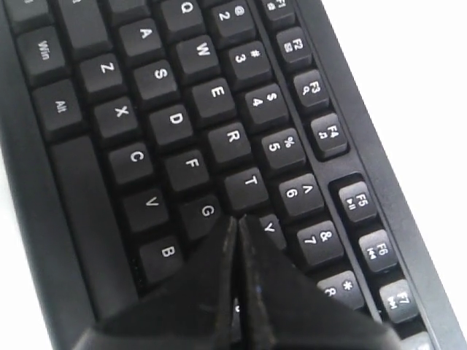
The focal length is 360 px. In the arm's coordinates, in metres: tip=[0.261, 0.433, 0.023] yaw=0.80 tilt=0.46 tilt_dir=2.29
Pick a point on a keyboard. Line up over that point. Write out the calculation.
Keyboard: at (156, 118)
Spot straight below the gripper: (234, 254)
Error right in the image ≈ -0.032 m
Error up in the image ≈ 0.051 m
Image right, in the arm's axes = (cos(yaw), sin(yaw)) = (cos(0.80), sin(0.80)) = (0.697, 0.717)
Image up, in the arm's axes = (-sin(yaw), cos(yaw)) = (-0.717, 0.697)
Move = error right × image right + error up × image up = -0.032 × (0.697, 0.717) + 0.051 × (-0.717, 0.697) = (-0.059, 0.013) m
New position = tip + move = (0.261, 0.433) + (-0.059, 0.013) = (0.202, 0.446) m
Length of the move = √((-0.059)² + 0.013²) = 0.060 m
Lined up to begin with (within 0.02 m)? 0.060 ≥ 0.02, so no
